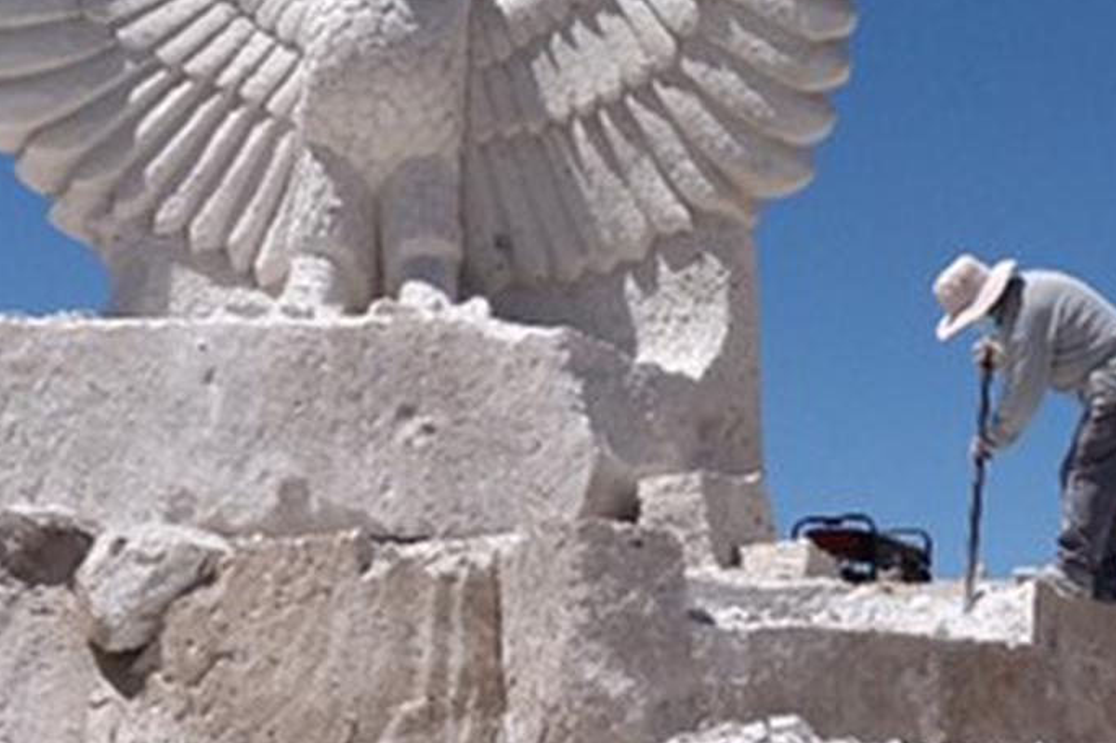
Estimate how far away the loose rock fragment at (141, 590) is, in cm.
591.8
